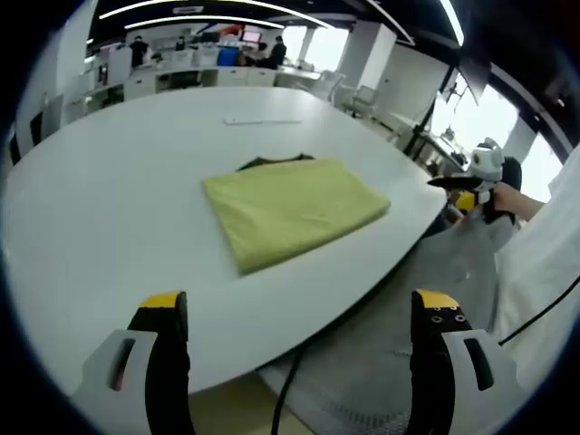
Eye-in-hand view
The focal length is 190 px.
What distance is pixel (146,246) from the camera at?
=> Close to 21.3 cm.
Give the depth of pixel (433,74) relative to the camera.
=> Estimated at 281.7 cm.
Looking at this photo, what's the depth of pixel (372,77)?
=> It's about 341.8 cm away.
